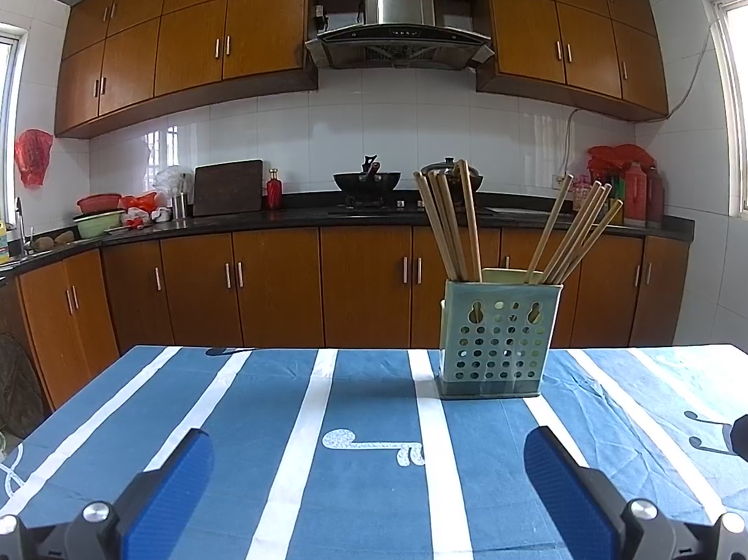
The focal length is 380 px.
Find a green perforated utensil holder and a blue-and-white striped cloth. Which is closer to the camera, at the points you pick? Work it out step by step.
Green perforated utensil holder: at (495, 325), depth ≈ 39.8 cm
Blue-and-white striped cloth: at (370, 549), depth ≈ 23.8 cm
Compare the depths: 23.8 < 39.8
Answer: blue-and-white striped cloth
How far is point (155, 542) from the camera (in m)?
0.067
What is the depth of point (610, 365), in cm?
50.4
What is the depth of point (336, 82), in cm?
176.7
